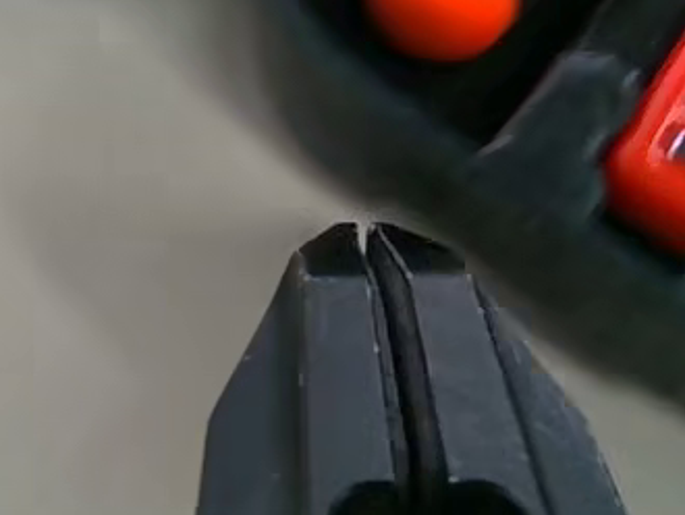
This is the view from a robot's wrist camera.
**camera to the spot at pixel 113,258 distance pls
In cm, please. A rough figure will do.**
11 cm

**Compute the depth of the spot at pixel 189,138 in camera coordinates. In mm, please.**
115 mm

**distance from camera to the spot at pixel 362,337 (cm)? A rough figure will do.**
7 cm

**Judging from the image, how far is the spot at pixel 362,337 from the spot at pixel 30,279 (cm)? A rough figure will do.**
5 cm

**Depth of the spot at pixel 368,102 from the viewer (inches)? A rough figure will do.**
4 in

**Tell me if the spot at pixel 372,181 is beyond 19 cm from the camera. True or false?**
false

